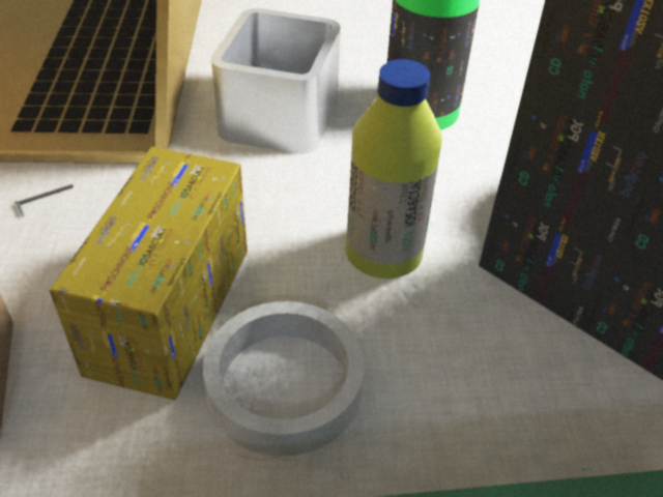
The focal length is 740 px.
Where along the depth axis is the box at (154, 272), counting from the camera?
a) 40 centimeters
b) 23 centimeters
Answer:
a) 40 centimeters
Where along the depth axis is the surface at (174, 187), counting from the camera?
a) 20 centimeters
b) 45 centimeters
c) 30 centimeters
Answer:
b) 45 centimeters
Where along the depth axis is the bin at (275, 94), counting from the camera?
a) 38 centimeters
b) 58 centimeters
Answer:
b) 58 centimeters
